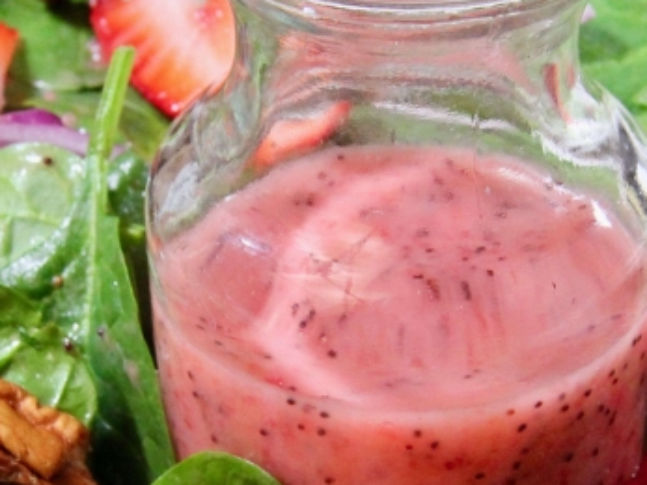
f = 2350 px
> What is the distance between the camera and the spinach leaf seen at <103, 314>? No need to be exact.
Approximately 28 centimeters.
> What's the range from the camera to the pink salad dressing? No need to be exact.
The camera is 24 centimeters from the pink salad dressing.
